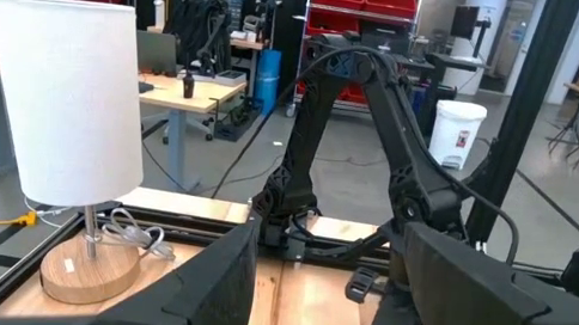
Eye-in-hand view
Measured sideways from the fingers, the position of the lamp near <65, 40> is 26.9 centimeters left.
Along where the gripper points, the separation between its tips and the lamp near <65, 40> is 35.1 centimeters.
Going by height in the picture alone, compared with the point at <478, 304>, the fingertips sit higher.
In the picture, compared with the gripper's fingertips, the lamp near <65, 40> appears higher.
